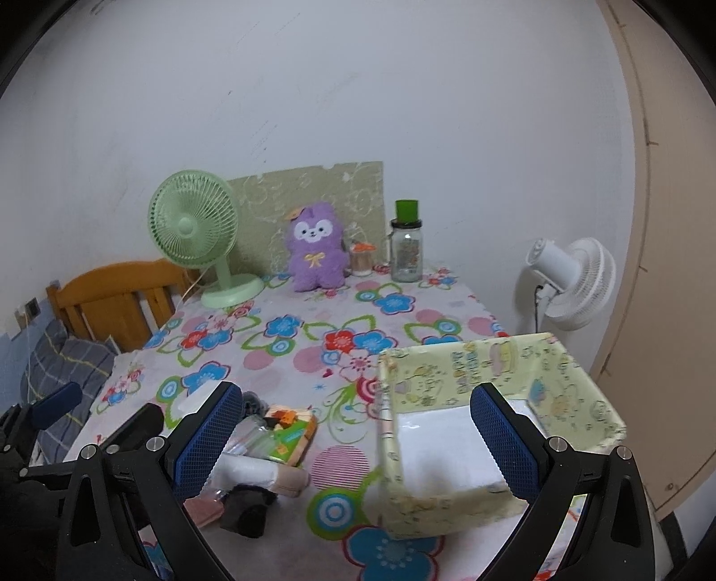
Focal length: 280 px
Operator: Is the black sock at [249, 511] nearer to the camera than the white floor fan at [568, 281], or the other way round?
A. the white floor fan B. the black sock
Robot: B
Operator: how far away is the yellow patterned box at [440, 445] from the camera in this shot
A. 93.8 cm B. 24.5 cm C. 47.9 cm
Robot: B
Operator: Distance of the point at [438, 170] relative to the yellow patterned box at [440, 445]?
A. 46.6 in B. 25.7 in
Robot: B
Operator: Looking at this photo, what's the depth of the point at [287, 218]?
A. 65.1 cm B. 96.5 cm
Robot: A
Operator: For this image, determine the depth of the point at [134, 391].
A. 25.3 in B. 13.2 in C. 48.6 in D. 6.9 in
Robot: B
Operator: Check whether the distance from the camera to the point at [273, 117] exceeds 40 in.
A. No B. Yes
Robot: A
